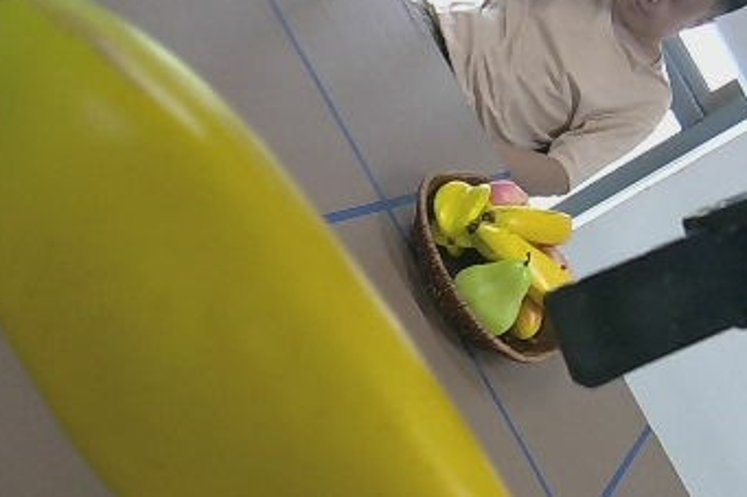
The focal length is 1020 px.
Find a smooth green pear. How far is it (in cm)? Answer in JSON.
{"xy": [493, 290], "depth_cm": 101.2}
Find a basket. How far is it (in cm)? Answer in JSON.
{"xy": [439, 268], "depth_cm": 100.8}
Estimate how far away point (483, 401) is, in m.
1.021
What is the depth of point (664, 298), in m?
0.218
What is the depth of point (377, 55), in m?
1.206
